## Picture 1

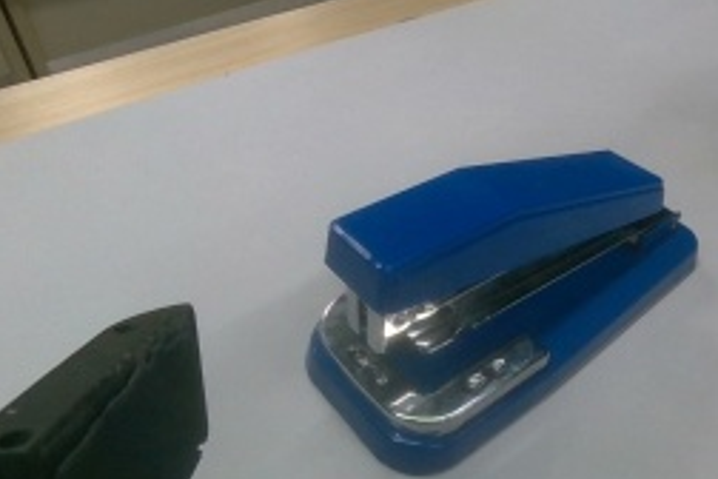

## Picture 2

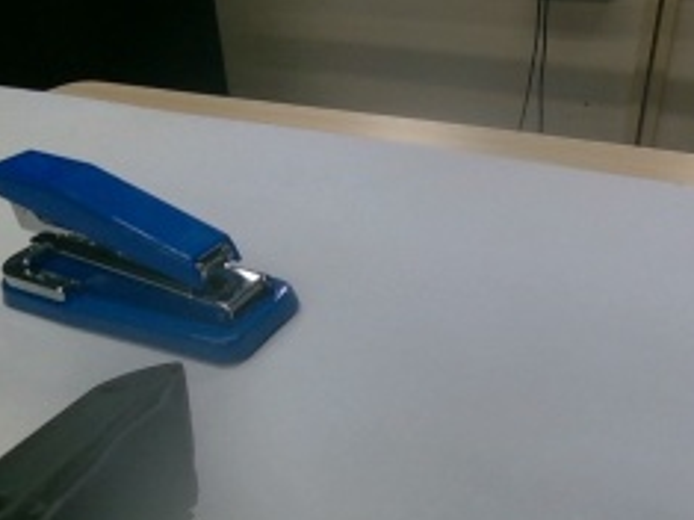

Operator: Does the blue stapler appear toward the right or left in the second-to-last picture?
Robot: Right
